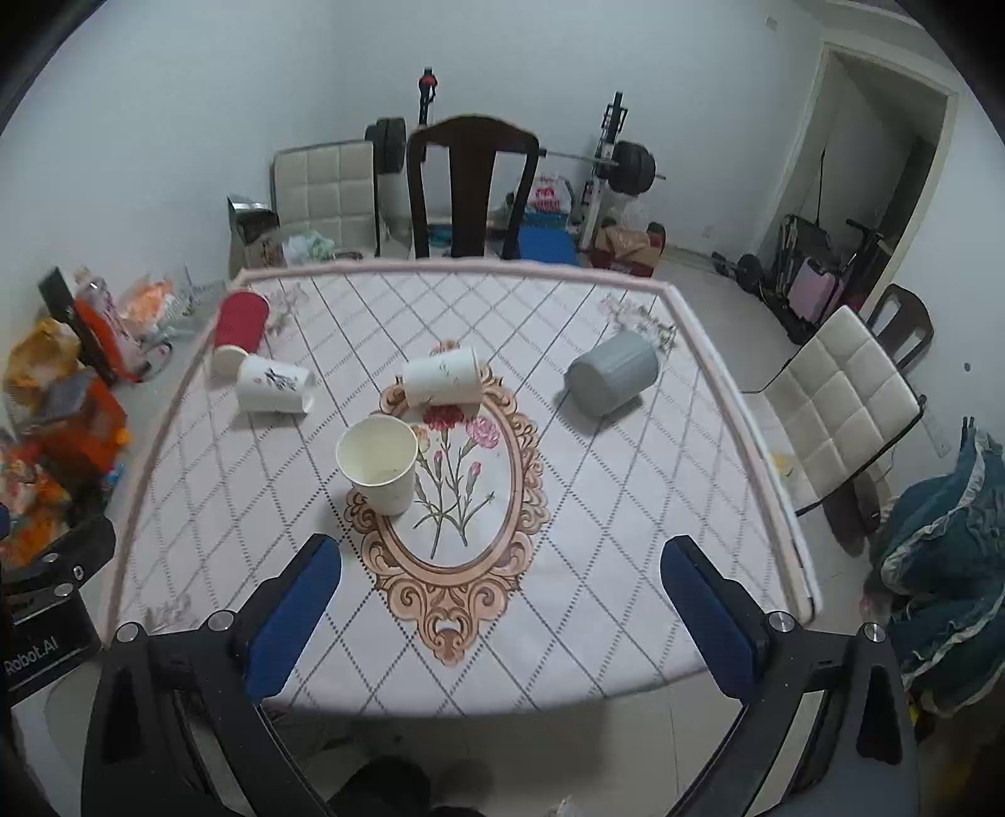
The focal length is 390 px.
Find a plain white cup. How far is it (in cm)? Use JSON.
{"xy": [378, 452], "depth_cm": 35.6}
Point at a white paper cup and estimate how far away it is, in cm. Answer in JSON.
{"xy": [267, 384], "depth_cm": 39.9}
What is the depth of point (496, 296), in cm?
63.1
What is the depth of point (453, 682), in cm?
29.1
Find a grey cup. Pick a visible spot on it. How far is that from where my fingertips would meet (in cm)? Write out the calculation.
Where the fingertips would meet: at (502, 533), depth ≈ 12.9 cm
Grey cup: at (612, 372), depth ≈ 44.2 cm
Ahead = object depth - fingertip depth = 44.2 - 12.9 = 31.3 cm
Right of the fingertips ≈ 13.2 cm
Down from the fingertips ≈ -10.0 cm
Distance = √(ahead² + right² + down²) = √(31.3² + 13.2² + (-10.0)²) = 35.4 cm
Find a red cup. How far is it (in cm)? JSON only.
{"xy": [242, 318], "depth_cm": 45.5}
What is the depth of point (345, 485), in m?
0.398
